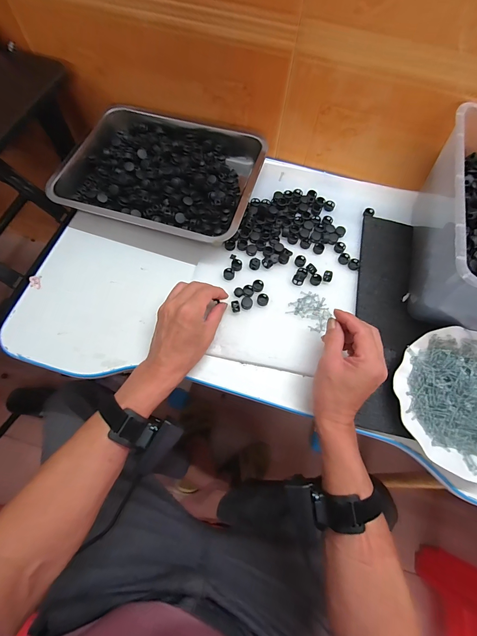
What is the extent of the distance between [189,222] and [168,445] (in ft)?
1.080

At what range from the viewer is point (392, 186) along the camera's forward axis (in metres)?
0.538

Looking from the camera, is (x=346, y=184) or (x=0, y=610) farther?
(x=346, y=184)

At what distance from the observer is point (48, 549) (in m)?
0.287

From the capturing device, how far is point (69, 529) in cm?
30.1

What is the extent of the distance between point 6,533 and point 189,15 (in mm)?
664

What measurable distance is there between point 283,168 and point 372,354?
0.395 m

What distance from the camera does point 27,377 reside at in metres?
1.026

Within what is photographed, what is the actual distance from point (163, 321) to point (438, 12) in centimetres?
49.0

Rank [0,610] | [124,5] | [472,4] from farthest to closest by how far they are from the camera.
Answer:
[124,5], [472,4], [0,610]

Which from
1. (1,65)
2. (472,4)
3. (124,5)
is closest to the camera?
(472,4)

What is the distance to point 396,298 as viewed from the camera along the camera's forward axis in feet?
1.462

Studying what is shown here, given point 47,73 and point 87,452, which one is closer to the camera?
point 87,452

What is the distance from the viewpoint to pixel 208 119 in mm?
554

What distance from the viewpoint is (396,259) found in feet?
1.552

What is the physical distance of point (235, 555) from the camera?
468 mm

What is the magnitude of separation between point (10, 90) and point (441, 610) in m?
1.506

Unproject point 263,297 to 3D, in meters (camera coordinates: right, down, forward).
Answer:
(0.038, -0.030, 0.446)

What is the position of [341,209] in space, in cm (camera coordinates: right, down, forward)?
(17.7, -18.7, 51.9)

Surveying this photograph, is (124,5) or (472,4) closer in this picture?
(472,4)

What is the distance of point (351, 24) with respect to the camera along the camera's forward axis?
38.4cm

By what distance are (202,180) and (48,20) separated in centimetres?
35.7

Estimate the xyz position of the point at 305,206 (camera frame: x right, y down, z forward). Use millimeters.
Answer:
(116, -190, 515)
